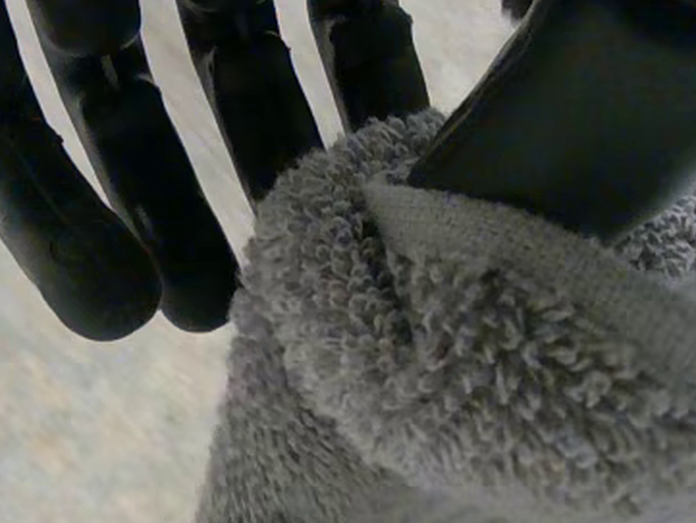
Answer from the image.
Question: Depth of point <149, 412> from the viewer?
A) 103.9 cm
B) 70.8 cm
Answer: B

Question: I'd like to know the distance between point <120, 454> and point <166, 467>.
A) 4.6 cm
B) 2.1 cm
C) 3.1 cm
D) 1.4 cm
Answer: A

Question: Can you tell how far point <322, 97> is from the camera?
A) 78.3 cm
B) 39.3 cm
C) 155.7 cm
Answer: A

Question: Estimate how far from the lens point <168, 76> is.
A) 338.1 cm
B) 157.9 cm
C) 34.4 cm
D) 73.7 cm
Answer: D

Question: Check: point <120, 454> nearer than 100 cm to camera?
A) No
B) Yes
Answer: B

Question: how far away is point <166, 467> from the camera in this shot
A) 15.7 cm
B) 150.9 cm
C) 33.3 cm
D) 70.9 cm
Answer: D

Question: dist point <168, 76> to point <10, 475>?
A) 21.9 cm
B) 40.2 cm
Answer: B

